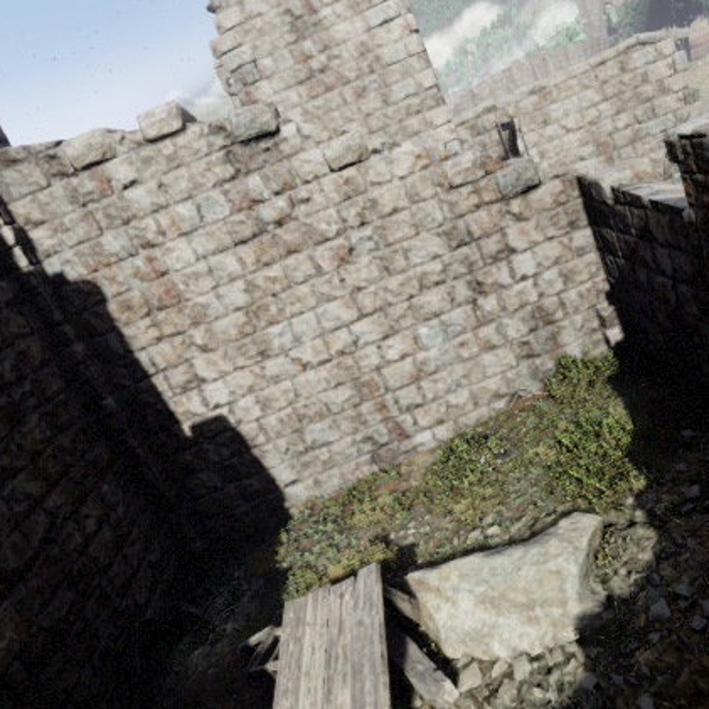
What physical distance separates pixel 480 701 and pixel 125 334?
739cm

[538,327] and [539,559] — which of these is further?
[538,327]

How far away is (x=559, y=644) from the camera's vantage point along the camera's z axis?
5.30 meters

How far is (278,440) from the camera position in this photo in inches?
393

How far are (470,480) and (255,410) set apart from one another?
3913 millimetres

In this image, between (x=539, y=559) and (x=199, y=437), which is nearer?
(x=539, y=559)

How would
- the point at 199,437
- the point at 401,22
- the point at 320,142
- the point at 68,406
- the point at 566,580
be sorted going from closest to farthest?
1. the point at 566,580
2. the point at 320,142
3. the point at 68,406
4. the point at 199,437
5. the point at 401,22

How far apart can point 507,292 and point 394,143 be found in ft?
10.2

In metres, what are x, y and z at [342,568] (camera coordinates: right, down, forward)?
(-0.12, 3.03, 8.13)

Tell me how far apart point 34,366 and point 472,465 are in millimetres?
6713

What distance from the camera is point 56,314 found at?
9.11 m

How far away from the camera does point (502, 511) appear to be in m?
7.41

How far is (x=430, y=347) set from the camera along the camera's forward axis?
9.34 m

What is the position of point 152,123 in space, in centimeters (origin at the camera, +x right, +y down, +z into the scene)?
(-302, -352, 835)

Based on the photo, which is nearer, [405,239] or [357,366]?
[405,239]

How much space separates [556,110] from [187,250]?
31.9 ft

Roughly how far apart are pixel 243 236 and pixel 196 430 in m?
3.50

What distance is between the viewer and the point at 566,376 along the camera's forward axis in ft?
30.0

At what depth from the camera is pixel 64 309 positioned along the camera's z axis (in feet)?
30.5

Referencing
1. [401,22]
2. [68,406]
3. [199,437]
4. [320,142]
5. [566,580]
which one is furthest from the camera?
[401,22]

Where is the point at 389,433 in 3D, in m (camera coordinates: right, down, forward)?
(0.68, 1.40, 9.90)

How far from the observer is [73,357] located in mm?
9296

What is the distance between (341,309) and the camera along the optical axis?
30.0 ft
